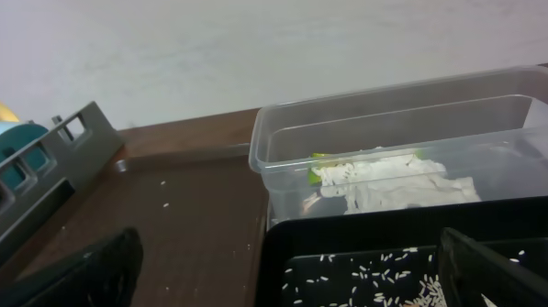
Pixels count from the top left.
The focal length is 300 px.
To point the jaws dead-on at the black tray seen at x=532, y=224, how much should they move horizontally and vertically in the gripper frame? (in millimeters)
217 millimeters right and 100 millimeters down
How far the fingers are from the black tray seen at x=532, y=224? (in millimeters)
275 millimeters
